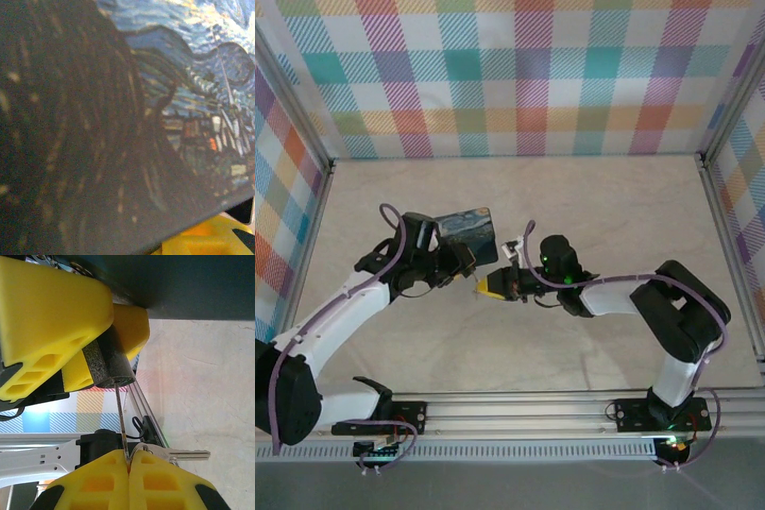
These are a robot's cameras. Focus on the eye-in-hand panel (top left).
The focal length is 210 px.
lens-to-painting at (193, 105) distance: 63 mm.
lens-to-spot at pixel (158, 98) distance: 57 mm.
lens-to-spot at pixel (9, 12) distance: 42 mm.
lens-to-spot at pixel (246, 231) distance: 63 mm.
